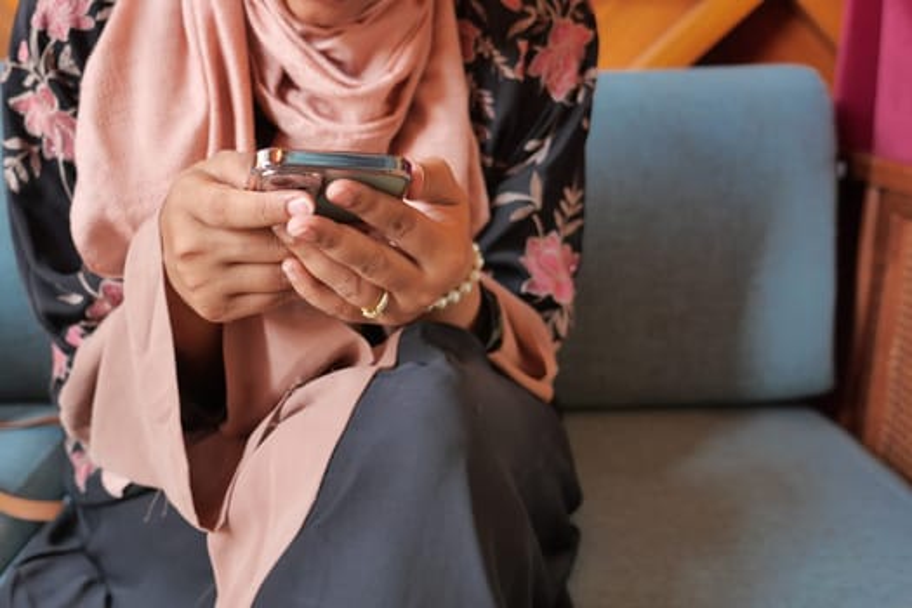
### Please report the distance between the lens and the pearl bracelet located at column 462, row 285.
[a] 150.0 cm
[b] 18.9 cm
[c] 37.7 cm
[d] 75.2 cm
[d]

### Say how far the black smartphone located at column 327, row 172 is from the surface at column 523, row 318.
[a] 28.9 cm
[b] 17.1 cm
[a]

### Distance, the pearl bracelet located at column 462, row 285 to the surface at column 438, row 82?
[a] 16.5 cm
[b] 45.0 cm
[c] 27.2 cm
[a]

### Estimate the camera's range to the black smartphone located at column 327, row 172.
[a] 39.7 cm
[b] 59.6 cm
[b]

### How far is the surface at column 650, row 431 located from the surface at column 680, row 318?
[a] 28.2 cm
[b] 46.7 cm
[c] 10.3 cm
[d] 17.1 cm
[c]

### Depth to the surface at column 680, row 318, please.
[a] 109.2 cm
[b] 58.7 cm
[c] 203.3 cm
[a]

### Which is at a greater distance from the camera, the surface at column 650, row 431 or the surface at column 523, row 318?
[a] the surface at column 523, row 318
[b] the surface at column 650, row 431
[b]

